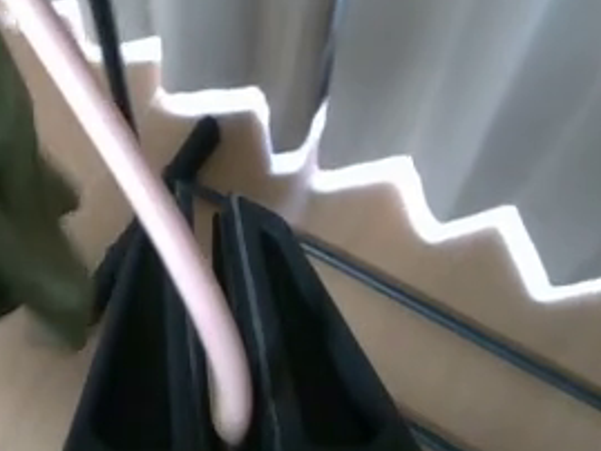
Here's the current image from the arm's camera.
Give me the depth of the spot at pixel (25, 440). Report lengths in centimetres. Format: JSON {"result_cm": 94.4}
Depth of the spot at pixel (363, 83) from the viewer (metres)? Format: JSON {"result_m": 0.949}
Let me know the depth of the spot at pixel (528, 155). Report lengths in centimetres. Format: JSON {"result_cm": 92.9}
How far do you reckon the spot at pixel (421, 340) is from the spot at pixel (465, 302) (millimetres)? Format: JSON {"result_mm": 83}
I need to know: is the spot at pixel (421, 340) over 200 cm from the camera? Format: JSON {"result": false}
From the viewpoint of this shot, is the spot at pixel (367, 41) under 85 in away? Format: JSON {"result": true}
